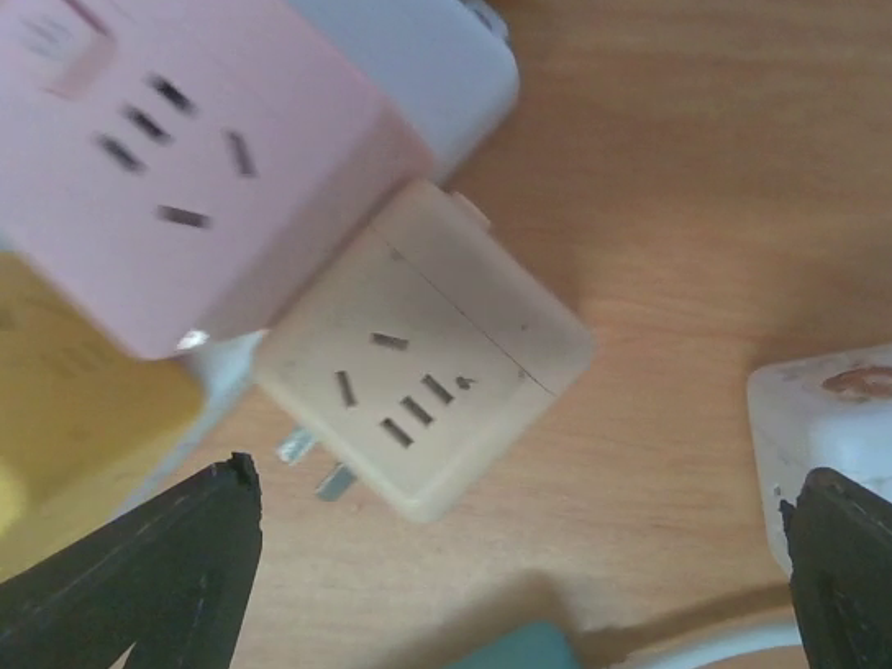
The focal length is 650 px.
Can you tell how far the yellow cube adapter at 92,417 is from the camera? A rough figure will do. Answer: In camera coordinates, the yellow cube adapter at 92,417 has a depth of 122 mm.
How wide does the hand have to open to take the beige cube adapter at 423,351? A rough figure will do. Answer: To fit around the beige cube adapter at 423,351, the fingers should spread 56 mm.
